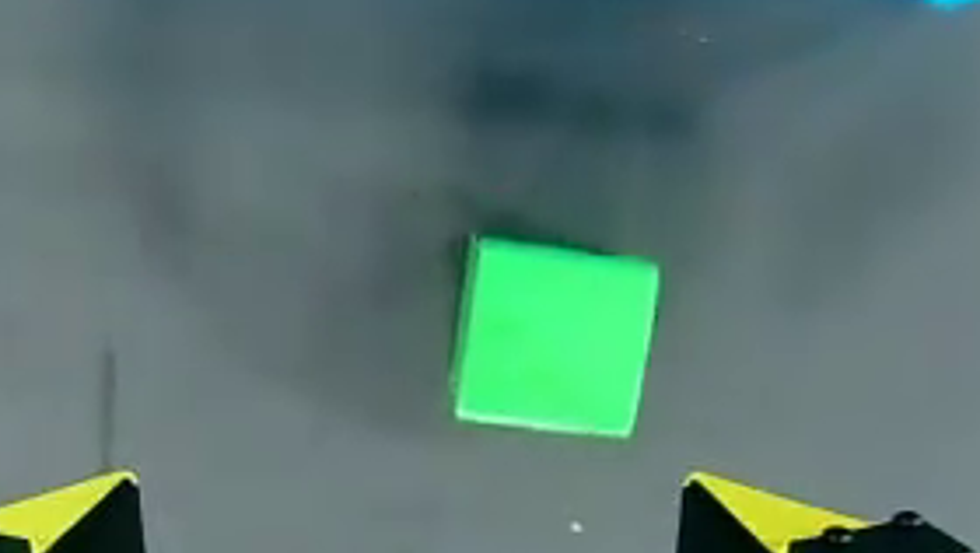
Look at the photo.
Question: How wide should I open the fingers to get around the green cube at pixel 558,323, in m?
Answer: 0.031 meters

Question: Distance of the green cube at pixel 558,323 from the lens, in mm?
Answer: 117 millimeters

